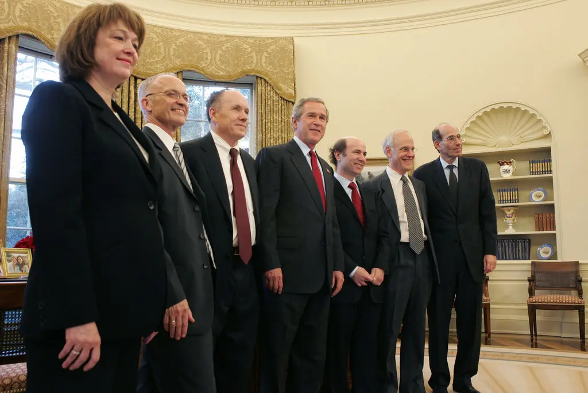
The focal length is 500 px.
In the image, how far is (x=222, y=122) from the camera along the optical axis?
2379mm

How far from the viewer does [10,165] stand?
507 centimetres

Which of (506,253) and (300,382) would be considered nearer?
(300,382)

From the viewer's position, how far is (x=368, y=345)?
2852 millimetres

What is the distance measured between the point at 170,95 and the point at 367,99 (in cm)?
490

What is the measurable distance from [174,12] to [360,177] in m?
3.26

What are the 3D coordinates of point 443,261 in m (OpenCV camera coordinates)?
(0.95, 0.41, 3.14)

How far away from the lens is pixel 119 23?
127 centimetres

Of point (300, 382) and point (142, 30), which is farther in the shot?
point (300, 382)

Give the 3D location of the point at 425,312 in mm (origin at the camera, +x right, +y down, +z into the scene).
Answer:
(796, 702, 3002)

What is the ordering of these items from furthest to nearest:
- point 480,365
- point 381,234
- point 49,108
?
point 480,365 → point 381,234 → point 49,108

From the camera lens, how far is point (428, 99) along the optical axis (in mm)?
6438

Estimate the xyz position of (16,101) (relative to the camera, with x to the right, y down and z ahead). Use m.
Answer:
(-3.06, -1.05, 5.47)

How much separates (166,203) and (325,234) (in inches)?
44.5

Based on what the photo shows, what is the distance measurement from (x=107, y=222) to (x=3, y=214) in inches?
177

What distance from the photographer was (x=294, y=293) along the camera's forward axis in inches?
95.3

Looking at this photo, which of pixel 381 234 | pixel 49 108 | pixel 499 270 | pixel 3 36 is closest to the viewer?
pixel 49 108

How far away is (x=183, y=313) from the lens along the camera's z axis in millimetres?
1400

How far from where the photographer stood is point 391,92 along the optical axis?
258 inches

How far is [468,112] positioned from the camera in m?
6.28

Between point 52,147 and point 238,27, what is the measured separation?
6118mm

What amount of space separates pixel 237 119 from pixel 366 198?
3.45 ft
